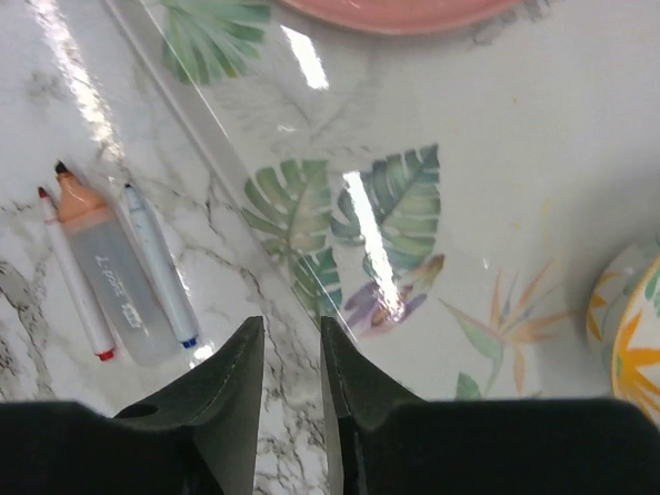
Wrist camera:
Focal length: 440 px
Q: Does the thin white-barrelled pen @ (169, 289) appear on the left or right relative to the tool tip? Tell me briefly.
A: Hmm, left.
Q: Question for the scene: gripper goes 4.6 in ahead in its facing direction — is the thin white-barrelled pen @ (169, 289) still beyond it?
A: no
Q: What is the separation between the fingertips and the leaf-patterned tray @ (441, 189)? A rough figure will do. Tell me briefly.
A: 4 in.
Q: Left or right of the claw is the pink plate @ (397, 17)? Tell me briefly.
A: Right, as far as I can tell.
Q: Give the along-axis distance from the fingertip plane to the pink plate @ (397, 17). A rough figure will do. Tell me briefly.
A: Estimated 5 in.
